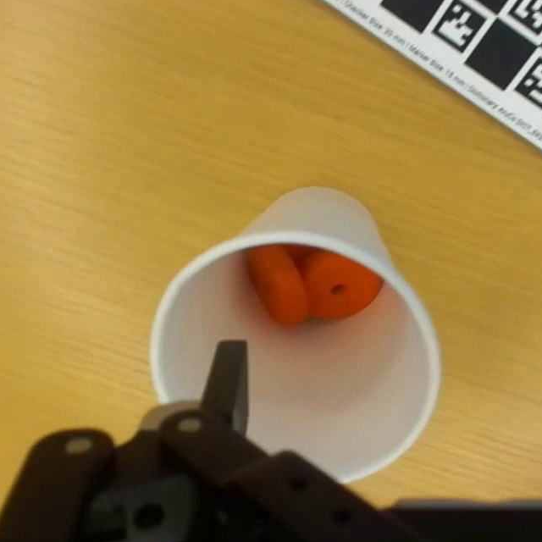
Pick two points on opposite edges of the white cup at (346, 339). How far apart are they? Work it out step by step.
Physical size ≈ 8.2 cm
Edge pixels: (184, 267), (439, 381)
Apparent size = √((439 − 184)² + (381 − 267)²) = 279 px
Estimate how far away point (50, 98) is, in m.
0.272
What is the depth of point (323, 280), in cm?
26.1
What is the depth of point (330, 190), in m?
0.273
